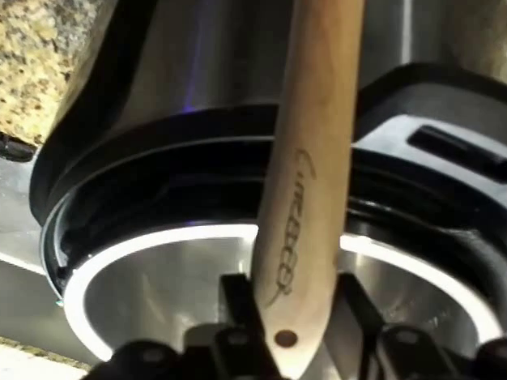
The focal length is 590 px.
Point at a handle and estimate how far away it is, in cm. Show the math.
Position in the image: (302, 207)
Edge pixels: (268, 164), (348, 175)
Apparent span = √((348 - 268)² + (175 - 164)²) = 81 px
True span ≈ 2.0 cm
Depth = focal length × true span / apparent span = 590 × 2.0 / 81 = 14.6 cm
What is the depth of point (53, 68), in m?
0.441
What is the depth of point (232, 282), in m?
0.161
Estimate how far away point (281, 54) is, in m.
0.224
